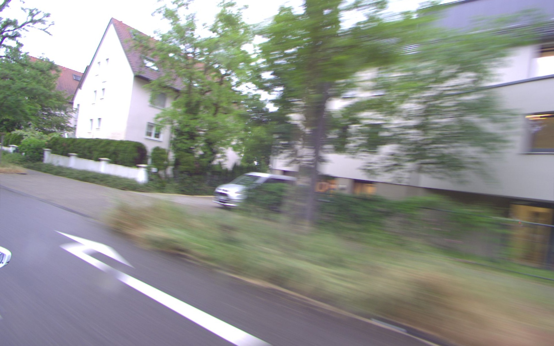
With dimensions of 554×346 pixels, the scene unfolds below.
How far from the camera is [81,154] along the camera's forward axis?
18521 millimetres

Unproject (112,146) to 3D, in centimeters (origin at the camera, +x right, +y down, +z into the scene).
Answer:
(-1003, -202, 1721)

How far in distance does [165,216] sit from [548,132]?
16083 millimetres

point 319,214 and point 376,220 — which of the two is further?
point 319,214

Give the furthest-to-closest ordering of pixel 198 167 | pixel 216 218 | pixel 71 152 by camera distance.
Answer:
pixel 71 152
pixel 198 167
pixel 216 218

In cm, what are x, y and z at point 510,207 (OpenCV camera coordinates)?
(907, 101, 1114)

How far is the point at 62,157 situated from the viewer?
64.8ft

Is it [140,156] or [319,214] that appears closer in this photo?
[319,214]

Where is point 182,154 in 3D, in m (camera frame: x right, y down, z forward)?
(-5.66, -1.47, 16.85)

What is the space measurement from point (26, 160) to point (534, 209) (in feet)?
97.9

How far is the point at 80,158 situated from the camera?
18546 millimetres

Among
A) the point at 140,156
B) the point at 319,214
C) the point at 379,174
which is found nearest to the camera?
the point at 319,214

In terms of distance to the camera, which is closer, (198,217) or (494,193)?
(198,217)

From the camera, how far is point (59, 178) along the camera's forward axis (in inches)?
627

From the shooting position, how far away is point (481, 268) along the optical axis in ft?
22.3

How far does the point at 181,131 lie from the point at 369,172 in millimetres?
12231

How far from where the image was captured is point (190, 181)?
17.3m

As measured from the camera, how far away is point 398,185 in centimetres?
1374

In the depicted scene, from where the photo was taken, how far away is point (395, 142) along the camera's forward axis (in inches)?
330

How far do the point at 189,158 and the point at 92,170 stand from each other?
20.5 feet

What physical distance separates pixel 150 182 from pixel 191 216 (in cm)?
842

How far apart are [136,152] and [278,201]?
397 inches

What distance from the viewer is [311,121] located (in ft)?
34.6
